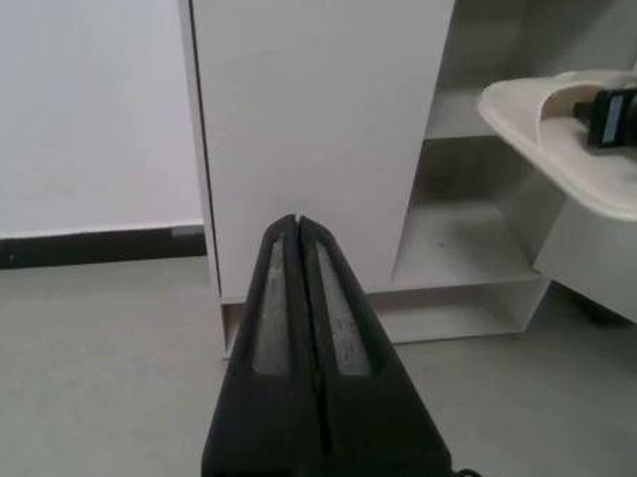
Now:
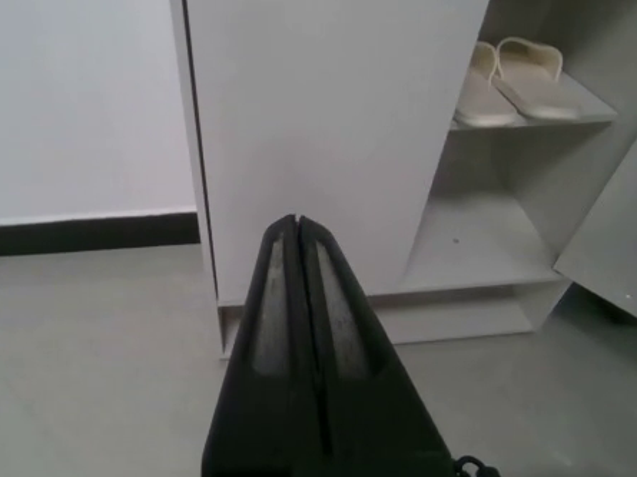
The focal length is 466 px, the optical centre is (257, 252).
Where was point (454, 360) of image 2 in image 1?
[445, 359]
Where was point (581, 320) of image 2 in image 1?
[565, 321]
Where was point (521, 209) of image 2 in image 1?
[499, 214]
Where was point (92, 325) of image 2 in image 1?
[102, 330]
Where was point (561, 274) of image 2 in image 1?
[540, 273]
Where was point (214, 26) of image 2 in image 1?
[217, 47]
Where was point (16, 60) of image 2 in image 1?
[40, 86]
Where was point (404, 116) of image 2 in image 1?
[384, 124]
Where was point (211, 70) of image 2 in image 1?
[214, 85]
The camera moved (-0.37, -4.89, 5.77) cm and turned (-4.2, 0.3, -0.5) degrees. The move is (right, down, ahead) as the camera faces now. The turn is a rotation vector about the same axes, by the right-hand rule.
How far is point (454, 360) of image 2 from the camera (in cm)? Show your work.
Same point in image 1: (445, 359)
Lens distortion: small
Corrected for the turn = (445, 359) rotated by (4.2, -0.3, 0.5) degrees = (439, 325)
Disparity in y = 325 − 360 = -35 px
Pixels from centre = 325 − 252 = 73 px
Depth = (focal length × move down − pixels from centre × move ahead) ÷ disparity = (466 × (-4.89) − 73 × 5.77) ÷ (-35) = (-2278.74 − 421.21) ÷ (-35) = -2699.95 ÷ (-35) = 77.1 cm
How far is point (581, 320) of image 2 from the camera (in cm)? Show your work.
Same point in image 1: (565, 321)
Lens distortion: too large to triangulate
Estimated depth ≈ 83.2 cm
